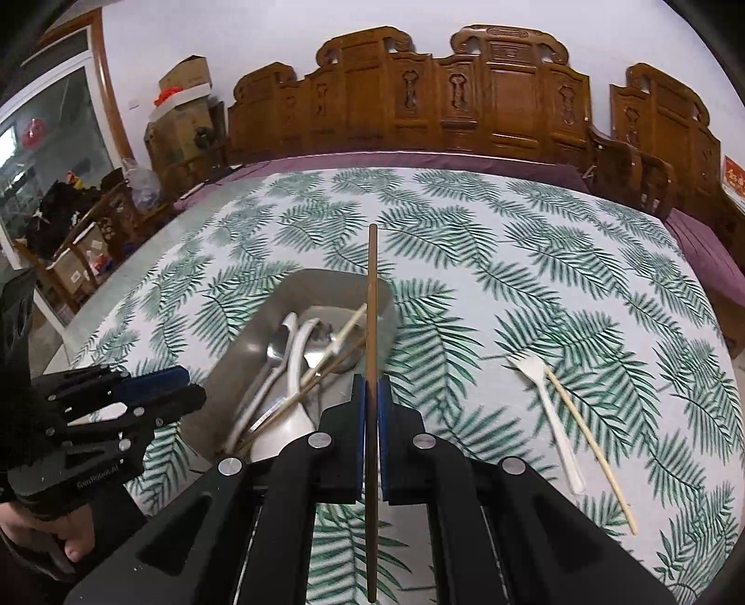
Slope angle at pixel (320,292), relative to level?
87 deg

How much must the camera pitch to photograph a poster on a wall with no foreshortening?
43 deg

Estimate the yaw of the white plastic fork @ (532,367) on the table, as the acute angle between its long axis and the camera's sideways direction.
76 deg

